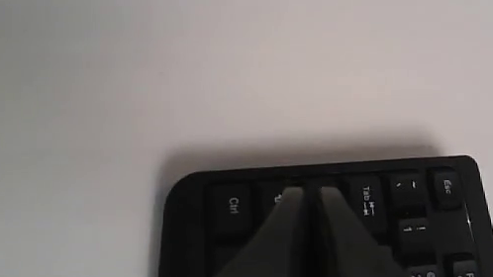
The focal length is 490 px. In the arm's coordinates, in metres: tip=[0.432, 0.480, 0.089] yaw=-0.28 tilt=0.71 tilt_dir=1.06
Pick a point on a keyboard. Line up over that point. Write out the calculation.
Keyboard: pixel (423, 209)
Going straight down, the gripper lands at: (260, 262)
Offset right in the image: about 0.067 m
Offset up in the image: about 0.023 m
Image right, in the arm's axes = (cos(yaw), sin(yaw)) = (cos(-0.28), sin(-0.28)) = (0.961, -0.276)
Image up, in the arm's axes = (-sin(yaw), cos(yaw)) = (0.276, 0.961)
Move = offset right * image right + offset up * image up = 0.067 * (0.961, -0.276) + 0.023 * (0.276, 0.961) = (0.071, 0.004) m
New position = tip + move = (0.432, 0.480) + (0.071, 0.004) = (0.503, 0.484) m
Distance to move = sqrt(0.071^2 + 0.004^2) = 0.071 m
Lined up to begin with (within 0.02 m)? 0.071 >= 0.02, so no
